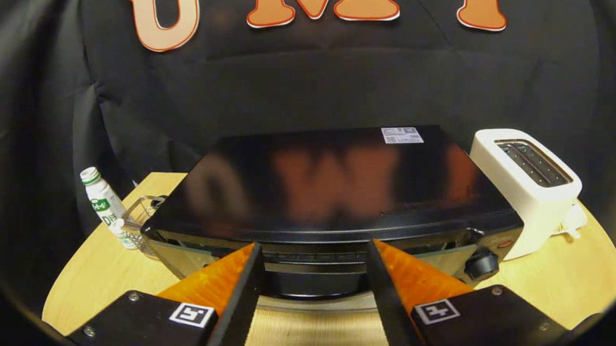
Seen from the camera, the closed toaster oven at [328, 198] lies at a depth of 20 cm.
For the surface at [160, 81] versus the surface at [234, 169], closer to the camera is the surface at [234, 169].
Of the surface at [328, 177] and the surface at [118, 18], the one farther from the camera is the surface at [118, 18].
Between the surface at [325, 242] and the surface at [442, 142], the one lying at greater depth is the surface at [442, 142].
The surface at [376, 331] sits 24 cm from the camera.
